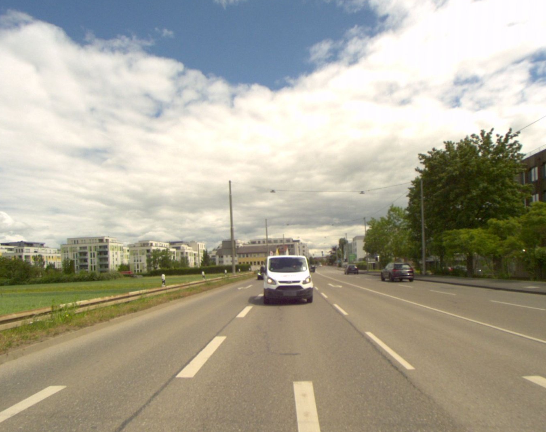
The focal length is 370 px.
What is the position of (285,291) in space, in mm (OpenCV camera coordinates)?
(503, 3089, 14586)

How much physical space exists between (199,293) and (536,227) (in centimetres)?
1983

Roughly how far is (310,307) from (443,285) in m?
15.1

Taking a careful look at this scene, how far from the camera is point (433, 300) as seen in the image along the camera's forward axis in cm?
1517

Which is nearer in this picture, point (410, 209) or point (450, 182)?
point (450, 182)

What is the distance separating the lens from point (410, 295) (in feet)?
58.5

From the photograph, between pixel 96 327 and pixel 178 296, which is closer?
pixel 96 327

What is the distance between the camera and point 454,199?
38002 millimetres

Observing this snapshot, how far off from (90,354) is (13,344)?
1444 mm

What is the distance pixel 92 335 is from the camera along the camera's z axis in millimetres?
8840

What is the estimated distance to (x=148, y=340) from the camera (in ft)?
27.0

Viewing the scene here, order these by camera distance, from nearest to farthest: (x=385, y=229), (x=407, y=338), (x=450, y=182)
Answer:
1. (x=407, y=338)
2. (x=450, y=182)
3. (x=385, y=229)

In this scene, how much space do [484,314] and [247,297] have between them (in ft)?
37.0

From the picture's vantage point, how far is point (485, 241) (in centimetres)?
2755

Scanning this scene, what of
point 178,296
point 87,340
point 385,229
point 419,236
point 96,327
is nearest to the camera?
point 87,340

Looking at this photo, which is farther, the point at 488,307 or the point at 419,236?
the point at 419,236

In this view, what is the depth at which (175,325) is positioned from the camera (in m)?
10.3

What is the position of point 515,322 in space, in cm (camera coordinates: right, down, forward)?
(656, 287, 946)

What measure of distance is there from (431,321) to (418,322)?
14.1 inches

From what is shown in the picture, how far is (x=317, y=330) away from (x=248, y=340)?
6.32ft

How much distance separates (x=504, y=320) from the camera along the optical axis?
9768 millimetres

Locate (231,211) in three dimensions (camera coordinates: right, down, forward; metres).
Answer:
(-4.21, -0.23, 38.39)

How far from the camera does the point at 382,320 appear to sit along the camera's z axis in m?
10.3
